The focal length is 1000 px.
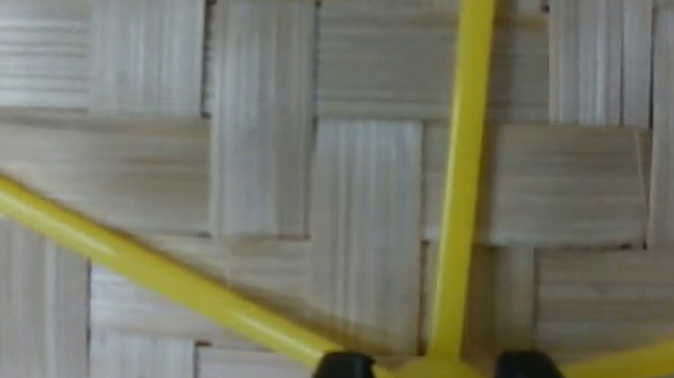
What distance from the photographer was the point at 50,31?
0.136 m

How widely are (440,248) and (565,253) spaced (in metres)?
0.017

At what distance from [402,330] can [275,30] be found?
0.043 metres

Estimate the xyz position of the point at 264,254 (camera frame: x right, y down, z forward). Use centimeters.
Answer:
(-1.0, 0.9, 13.5)

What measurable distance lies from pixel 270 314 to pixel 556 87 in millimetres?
49

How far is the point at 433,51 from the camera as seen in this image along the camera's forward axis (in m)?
0.130

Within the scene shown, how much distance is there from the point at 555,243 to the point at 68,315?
0.066m

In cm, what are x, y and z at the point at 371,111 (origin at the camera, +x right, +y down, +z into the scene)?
(0.4, -1.0, 13.1)

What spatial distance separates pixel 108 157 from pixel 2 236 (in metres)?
0.018

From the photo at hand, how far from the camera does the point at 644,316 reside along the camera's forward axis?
0.133 meters

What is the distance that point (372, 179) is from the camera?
13.2 cm

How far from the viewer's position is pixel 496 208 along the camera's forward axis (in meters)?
0.132

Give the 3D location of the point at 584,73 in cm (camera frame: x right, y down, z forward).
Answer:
(3.2, -1.5, 13.0)

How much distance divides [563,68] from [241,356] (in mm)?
58

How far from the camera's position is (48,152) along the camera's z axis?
0.454 feet

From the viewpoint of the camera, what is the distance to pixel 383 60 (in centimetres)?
13.0

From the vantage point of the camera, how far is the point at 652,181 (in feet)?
0.428

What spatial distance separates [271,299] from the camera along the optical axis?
0.447 feet
